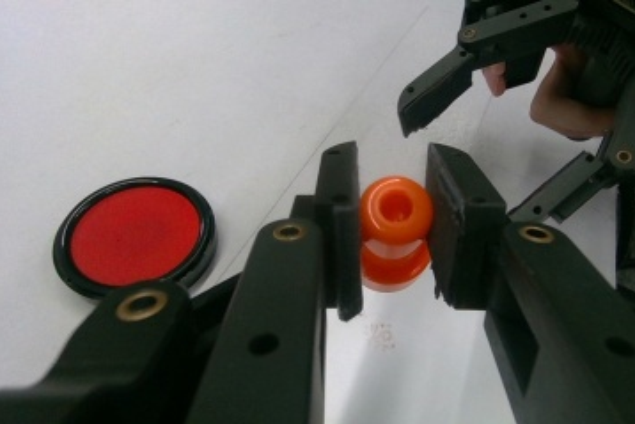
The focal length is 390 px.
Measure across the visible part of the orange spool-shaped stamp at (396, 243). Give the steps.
Real size ≈ 3.4 cm
Edges: (396, 176), (396, 290)
Size in the image = 290 - 176 = 114 px
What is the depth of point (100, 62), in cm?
26.1
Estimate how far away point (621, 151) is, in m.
0.137
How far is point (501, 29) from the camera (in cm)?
15.9
